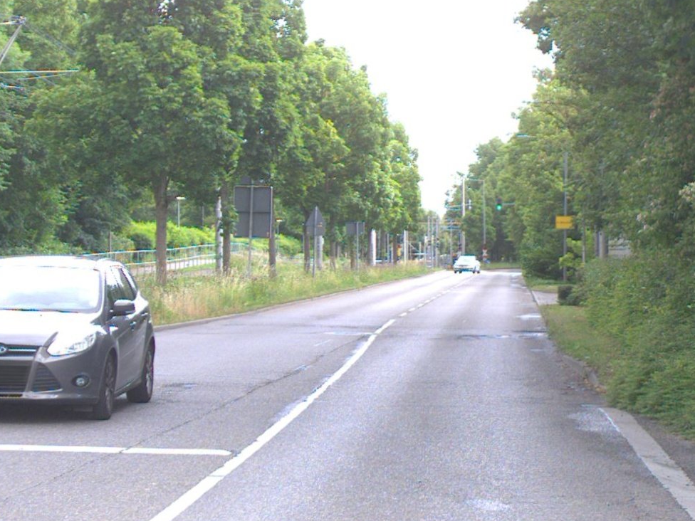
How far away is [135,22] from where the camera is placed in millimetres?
59597

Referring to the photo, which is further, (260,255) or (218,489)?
(260,255)

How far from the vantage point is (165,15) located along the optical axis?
58.7 meters

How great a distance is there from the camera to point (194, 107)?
5649 centimetres

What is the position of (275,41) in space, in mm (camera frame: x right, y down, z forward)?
(-2082, -6290, 70654)

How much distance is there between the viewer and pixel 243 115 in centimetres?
5738

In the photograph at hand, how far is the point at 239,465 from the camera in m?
18.0

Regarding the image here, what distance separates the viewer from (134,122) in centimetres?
5702

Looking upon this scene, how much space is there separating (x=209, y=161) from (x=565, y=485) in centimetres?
4072

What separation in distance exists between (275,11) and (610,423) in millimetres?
47810

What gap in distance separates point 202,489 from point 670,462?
14.7 ft

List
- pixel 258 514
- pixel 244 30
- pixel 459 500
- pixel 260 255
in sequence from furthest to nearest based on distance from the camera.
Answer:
pixel 260 255 > pixel 244 30 > pixel 459 500 > pixel 258 514

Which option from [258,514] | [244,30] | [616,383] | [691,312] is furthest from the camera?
[244,30]

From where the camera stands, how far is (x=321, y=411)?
79.8 feet

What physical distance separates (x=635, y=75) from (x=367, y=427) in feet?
32.0

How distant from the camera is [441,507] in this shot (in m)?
15.1

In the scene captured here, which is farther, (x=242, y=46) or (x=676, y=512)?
(x=242, y=46)

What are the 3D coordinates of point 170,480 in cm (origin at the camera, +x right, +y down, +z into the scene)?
(-121, 149, 1658)

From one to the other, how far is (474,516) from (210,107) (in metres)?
42.5

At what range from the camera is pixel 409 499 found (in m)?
15.7

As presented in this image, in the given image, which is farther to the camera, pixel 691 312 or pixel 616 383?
pixel 616 383

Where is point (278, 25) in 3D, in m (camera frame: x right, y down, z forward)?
(-2.05, -6.84, 71.63)

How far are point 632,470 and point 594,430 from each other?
162 inches
